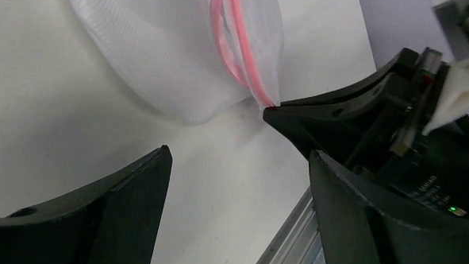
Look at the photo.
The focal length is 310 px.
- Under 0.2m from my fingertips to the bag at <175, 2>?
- Yes.
